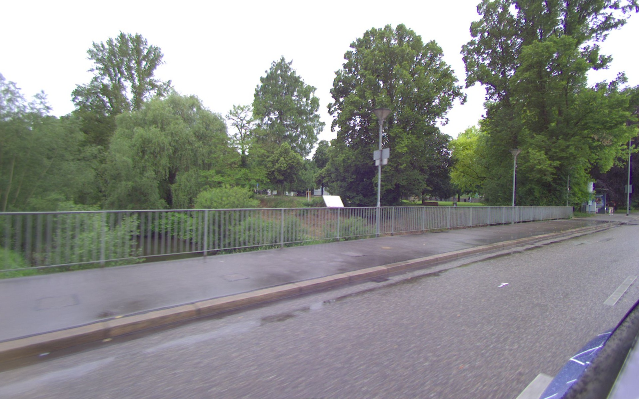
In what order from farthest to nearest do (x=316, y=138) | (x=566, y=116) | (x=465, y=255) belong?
1. (x=316, y=138)
2. (x=566, y=116)
3. (x=465, y=255)

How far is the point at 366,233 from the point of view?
10.8 meters

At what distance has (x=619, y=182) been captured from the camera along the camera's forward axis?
42.3m

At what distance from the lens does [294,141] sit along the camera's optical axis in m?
65.9

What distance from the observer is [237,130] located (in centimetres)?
5293

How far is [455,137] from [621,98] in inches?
1023

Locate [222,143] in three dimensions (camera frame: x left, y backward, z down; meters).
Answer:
(14.34, -51.32, -7.77)

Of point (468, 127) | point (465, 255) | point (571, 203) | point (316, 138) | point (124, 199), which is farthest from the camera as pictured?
point (316, 138)

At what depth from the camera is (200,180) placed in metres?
49.4

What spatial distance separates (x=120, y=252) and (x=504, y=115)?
3360 centimetres

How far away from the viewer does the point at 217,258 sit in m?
30.7

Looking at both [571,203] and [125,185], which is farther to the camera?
[125,185]

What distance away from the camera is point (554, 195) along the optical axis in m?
29.2

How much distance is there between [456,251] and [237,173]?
46.6 m

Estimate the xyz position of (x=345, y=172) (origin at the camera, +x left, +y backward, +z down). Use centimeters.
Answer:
(-338, -3650, -245)

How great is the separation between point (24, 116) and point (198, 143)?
24446 millimetres

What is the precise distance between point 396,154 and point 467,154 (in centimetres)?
1360

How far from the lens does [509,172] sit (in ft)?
104

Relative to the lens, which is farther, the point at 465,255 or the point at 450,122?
the point at 450,122

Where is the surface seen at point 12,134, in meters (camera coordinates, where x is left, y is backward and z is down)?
(24.85, -27.12, -4.80)

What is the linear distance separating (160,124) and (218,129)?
8.72m

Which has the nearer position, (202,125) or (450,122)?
(450,122)

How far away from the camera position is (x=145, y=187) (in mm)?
43381
